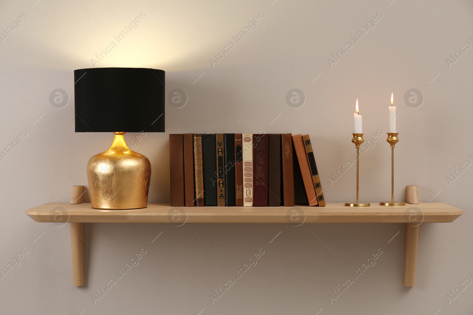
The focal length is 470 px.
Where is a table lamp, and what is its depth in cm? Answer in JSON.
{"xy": [119, 117], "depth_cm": 126.1}
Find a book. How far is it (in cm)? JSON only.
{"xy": [230, 169], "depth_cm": 134.5}
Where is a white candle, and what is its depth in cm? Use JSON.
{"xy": [392, 116], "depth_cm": 136.5}
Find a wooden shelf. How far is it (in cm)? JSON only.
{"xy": [247, 216], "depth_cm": 126.0}
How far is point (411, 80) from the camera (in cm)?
144.8
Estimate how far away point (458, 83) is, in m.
1.44
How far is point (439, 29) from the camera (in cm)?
144.5
